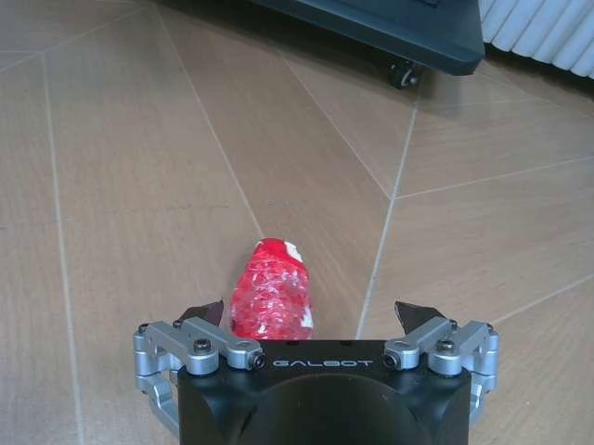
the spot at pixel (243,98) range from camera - 413 mm
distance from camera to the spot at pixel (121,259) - 257 mm
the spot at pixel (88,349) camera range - 215 mm
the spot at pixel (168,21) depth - 488 mm
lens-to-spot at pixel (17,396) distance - 190 mm
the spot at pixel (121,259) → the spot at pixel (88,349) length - 65 mm
